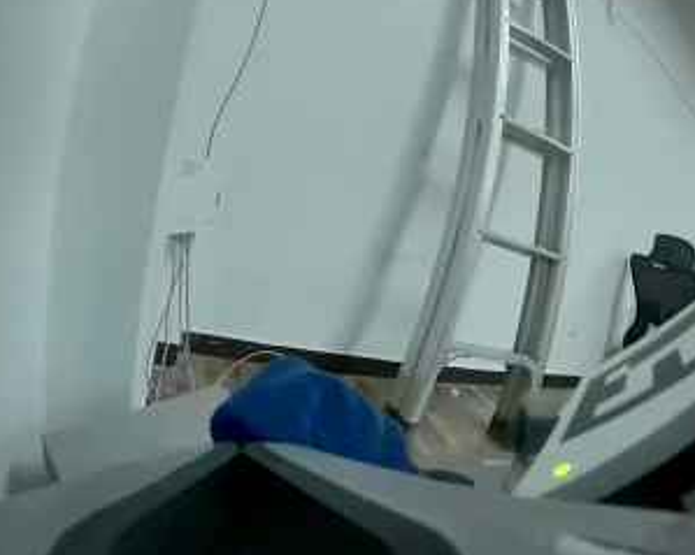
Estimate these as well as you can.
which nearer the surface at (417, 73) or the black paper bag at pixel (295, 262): not in this picture
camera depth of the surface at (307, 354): 4.2 ft
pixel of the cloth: (303, 414)
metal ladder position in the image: (512, 186)
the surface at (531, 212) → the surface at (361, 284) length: 2.7 ft
